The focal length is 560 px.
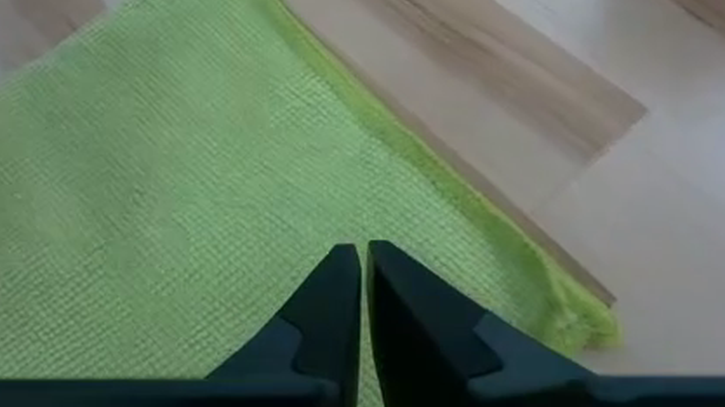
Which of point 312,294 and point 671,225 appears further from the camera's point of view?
point 671,225

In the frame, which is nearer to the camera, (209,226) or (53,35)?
(209,226)

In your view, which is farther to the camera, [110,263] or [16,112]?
[16,112]

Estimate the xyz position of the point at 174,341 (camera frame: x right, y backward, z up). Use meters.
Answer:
(-0.044, -0.129, -0.032)

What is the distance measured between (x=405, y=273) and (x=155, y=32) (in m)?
0.12

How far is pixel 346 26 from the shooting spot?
0.538ft

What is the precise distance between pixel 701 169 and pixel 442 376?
0.347 ft

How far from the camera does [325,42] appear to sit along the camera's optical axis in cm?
16.2

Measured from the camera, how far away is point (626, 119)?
0.478ft

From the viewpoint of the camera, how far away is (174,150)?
0.493ft

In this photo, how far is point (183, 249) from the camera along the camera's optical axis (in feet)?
0.45

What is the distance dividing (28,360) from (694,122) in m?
0.17

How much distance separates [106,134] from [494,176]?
4.20 inches

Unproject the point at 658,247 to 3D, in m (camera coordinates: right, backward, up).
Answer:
(0.065, -0.132, -0.010)

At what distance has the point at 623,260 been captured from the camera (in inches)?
5.18

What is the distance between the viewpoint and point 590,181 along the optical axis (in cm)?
13.9

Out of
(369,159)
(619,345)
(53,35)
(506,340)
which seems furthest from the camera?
(53,35)

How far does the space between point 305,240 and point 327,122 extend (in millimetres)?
34

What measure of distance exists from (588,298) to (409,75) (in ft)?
0.23

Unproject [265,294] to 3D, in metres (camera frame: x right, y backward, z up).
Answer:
(-0.023, -0.132, -0.021)

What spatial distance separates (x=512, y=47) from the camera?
0.16 metres

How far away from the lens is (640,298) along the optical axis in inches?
5.04

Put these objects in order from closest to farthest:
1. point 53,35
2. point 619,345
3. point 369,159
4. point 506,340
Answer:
point 506,340 → point 619,345 → point 369,159 → point 53,35
